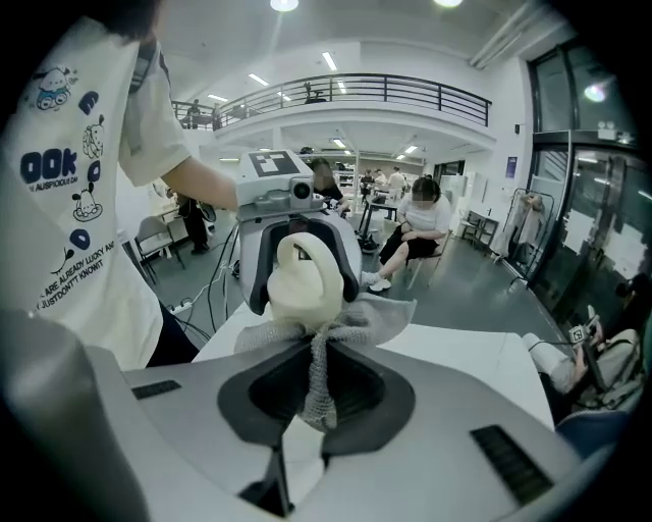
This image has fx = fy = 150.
Operator: How far back from the lens is the point at 444,291, in cm? Format: JSON
Robot: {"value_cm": 152}
Operator: The point at 234,273 and the point at 458,305: distance, in cm? Format: JSON
Robot: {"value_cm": 247}
Operator: What's the range from the camera to the point at 449,254, in cm? Format: JSON
Robot: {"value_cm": 228}
